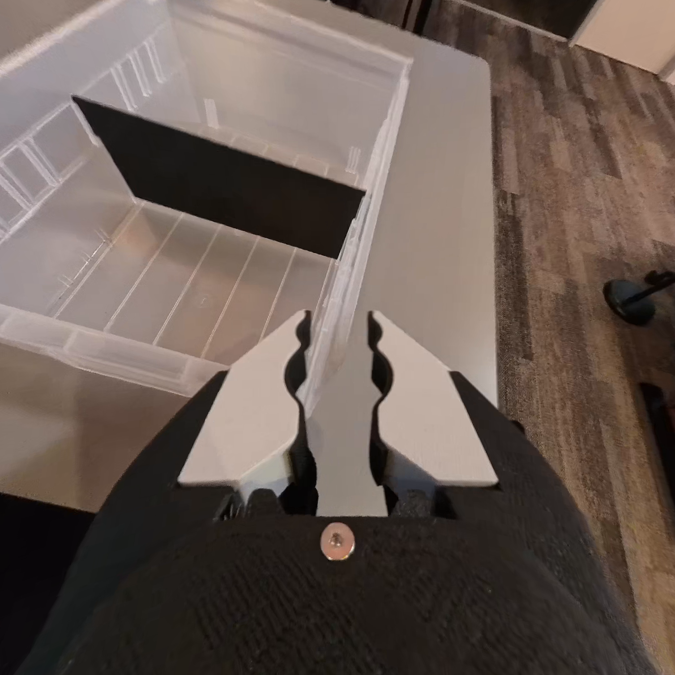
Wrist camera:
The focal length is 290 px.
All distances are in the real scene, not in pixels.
The vector from point x=370, y=644 to point x=495, y=219 has a length of 1742 millimeters.
The estimated depth of point x=645, y=568 from the camera is 881 millimeters.
As for point x=570, y=28 and point x=495, y=219, the farther away is point x=570, y=28.
Point x=44, y=450 sits 174 millimeters from the camera.
From the viewpoint of this photo, point x=230, y=106 is 307 millimeters away.
The distance separating point x=570, y=28 and point x=230, y=106 is roughly 4134 millimeters.
When point x=520, y=167 and point x=370, y=644 are compared by camera distance, the farther is point x=520, y=167.
The segment joining point x=44, y=450 and point x=520, y=167 has a length of 2229 millimeters.
